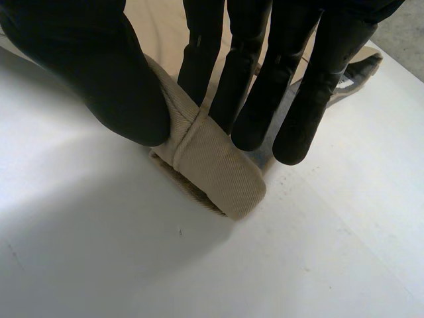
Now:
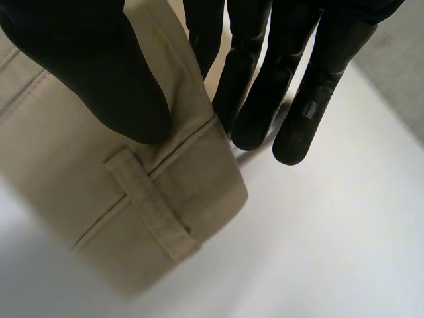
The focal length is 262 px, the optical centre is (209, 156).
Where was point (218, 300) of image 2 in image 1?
out of view
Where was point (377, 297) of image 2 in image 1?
out of view
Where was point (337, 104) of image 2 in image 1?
[399, 102]
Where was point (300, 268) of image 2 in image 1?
out of view
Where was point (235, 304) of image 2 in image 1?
out of view
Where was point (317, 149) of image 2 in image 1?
[404, 156]
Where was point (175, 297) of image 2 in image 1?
out of view
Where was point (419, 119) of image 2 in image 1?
out of view
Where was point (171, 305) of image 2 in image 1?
out of view
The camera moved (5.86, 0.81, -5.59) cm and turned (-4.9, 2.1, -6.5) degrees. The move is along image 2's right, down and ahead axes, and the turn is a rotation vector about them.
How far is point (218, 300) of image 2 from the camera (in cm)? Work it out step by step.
Match in image 1: out of view, so can't triangulate
Depth: about 20.0 cm
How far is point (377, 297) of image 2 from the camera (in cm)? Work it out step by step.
Match in image 1: out of view, so can't triangulate
Depth: about 26.8 cm
